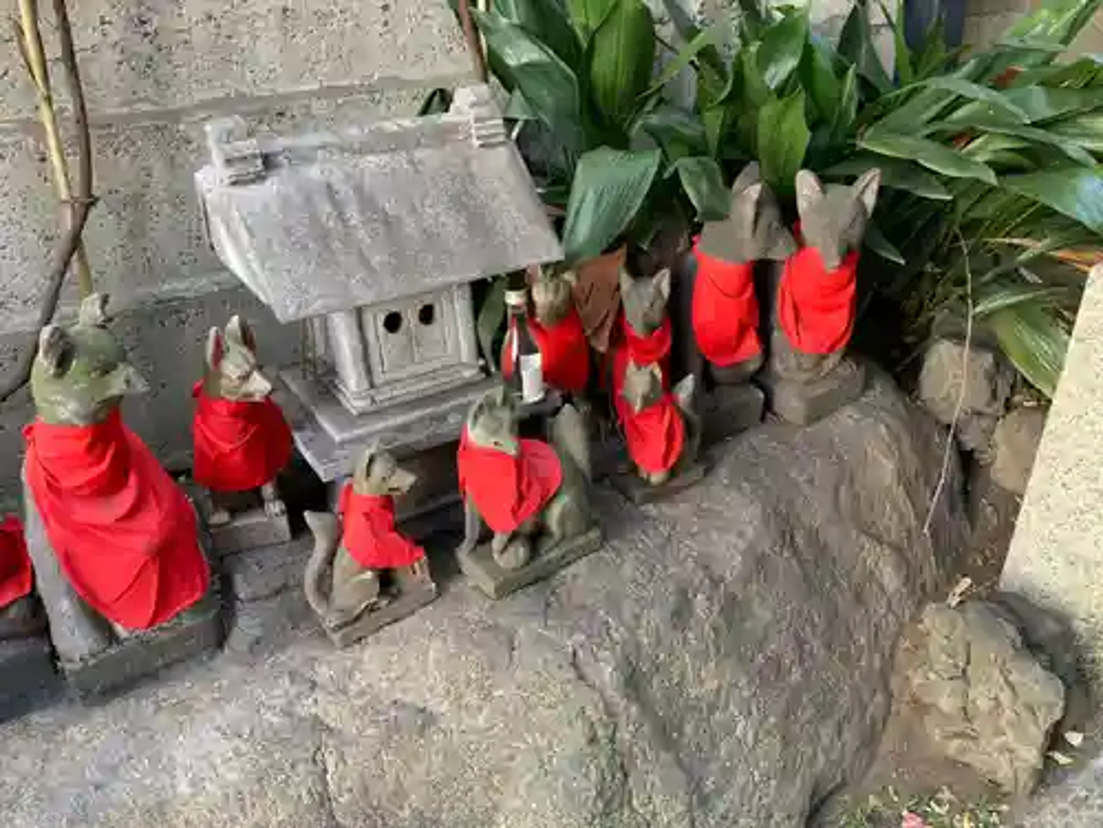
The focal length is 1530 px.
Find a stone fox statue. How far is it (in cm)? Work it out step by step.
Pixel: (102, 497)
Opposite edges: (84, 303), (124, 634)
Apparent span = √((124 − 84)² + (634 − 303)²) = 333 px
Physical span ≈ 38.1 cm
Depth = focal length × physical span / apparent span = 1530 × 38.1 / 333 = 175.1 cm
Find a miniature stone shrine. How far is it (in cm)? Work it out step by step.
Pixel: (378, 268)
Opposite edges: (369, 126), (413, 506)
Apparent span = √((413 − 369)² + (506 − 126)²) = 383 px
Physical span ≈ 46.8 cm
Depth = focal length × physical span / apparent span = 1530 × 46.8 / 383 = 187.0 cm
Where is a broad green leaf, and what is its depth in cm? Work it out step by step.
Pixel: (927, 155)
Opposite edges: (863, 135), (993, 175)
Apparent span = √((993 − 863)² + (175 − 135)²) = 136 px
Physical span ≈ 18.5 cm
Depth = focal length × physical span / apparent span = 1530 × 18.5 / 136 = 208.1 cm
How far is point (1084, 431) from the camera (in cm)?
209.6
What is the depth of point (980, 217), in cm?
231.3
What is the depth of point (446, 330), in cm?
194.3
